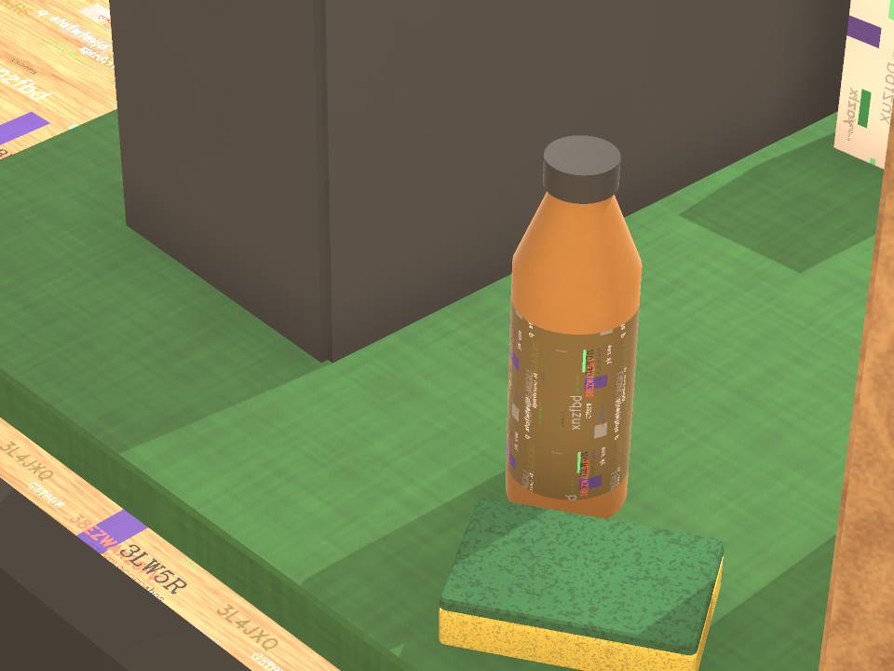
The estimated depth of pixel (x=624, y=495) from the camera is 1.065 m.
Comparing how far pixel (x=856, y=99) and the bottle located at (x=574, y=338) are from the camera, the farther is pixel (x=856, y=99).
The distance of the sponge located at (x=580, y=590) from the bottle located at (x=574, y=338) is about 0.100 m.
The range from the camera to pixel (x=111, y=88) is 2.837 m.
The sponge located at (x=580, y=590) appears at a camera distance of 0.984 m.
Looking through the camera, pixel (x=832, y=13) is about 1.293 m away.
